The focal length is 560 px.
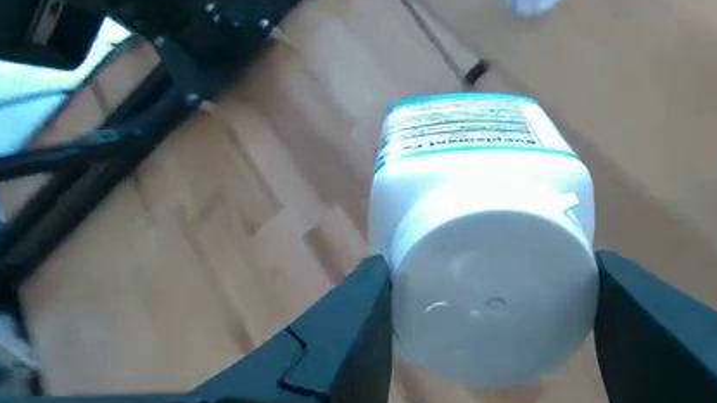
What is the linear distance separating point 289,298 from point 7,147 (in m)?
0.482

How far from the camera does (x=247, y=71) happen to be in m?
0.592

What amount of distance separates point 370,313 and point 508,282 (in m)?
0.027

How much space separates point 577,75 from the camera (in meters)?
0.256

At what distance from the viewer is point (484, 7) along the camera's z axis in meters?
0.291

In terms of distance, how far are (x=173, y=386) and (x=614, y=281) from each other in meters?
0.505

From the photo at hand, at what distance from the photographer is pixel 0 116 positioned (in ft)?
2.574

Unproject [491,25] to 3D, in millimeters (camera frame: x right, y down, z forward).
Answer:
(71, -93, 287)

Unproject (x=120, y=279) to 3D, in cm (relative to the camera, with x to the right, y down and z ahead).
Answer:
(-23.5, 7.7, 60.0)

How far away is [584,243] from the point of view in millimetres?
91

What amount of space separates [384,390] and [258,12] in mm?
542

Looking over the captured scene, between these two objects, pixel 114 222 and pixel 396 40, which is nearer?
pixel 396 40

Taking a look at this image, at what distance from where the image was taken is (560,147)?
0.363 ft

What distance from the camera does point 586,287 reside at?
9.3 cm

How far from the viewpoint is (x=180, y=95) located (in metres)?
0.605

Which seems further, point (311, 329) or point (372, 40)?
point (372, 40)

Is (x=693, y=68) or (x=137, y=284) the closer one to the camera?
(x=693, y=68)

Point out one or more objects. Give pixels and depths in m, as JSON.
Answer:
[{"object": "blue-banded label", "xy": [472, 127], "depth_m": 0.119}]
